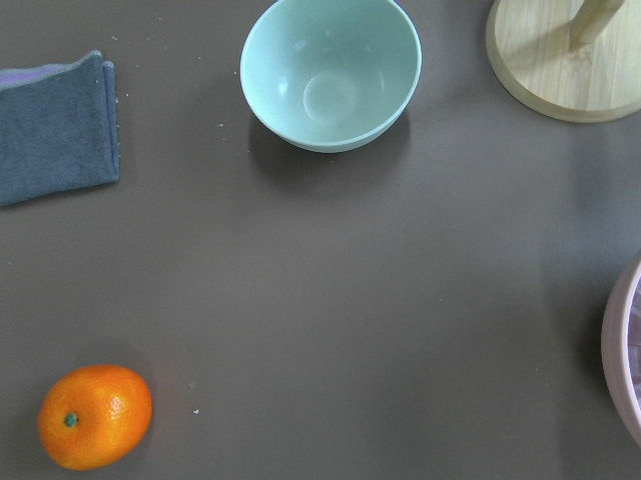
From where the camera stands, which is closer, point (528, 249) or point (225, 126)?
point (528, 249)

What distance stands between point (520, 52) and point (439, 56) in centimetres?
6.4

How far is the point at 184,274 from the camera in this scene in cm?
38.3

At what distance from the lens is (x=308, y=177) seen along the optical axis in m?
0.387

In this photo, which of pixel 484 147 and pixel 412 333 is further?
pixel 484 147

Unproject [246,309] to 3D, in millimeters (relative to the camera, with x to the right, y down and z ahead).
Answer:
(-60, 57, 371)

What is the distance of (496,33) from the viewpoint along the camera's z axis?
379 mm

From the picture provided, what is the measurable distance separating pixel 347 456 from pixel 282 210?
195 millimetres

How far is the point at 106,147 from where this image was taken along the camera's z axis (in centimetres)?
40.2

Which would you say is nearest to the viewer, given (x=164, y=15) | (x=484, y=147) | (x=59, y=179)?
(x=484, y=147)

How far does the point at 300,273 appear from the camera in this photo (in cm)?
37.1

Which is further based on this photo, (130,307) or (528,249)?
(130,307)

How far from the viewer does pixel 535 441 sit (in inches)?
12.80

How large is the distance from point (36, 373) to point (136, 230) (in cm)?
14.2

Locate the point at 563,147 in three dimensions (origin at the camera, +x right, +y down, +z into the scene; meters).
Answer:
(0.191, -0.072, 0.365)

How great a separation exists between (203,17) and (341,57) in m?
0.143

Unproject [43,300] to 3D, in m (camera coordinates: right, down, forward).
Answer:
(-0.237, 0.053, 0.394)

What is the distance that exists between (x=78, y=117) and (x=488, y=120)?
354mm

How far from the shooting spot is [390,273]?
362mm

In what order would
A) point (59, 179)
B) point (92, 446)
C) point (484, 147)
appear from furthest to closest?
point (59, 179), point (484, 147), point (92, 446)

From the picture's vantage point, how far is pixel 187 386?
0.364 m

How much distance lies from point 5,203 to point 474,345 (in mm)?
413

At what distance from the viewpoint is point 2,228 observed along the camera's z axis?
1.356ft
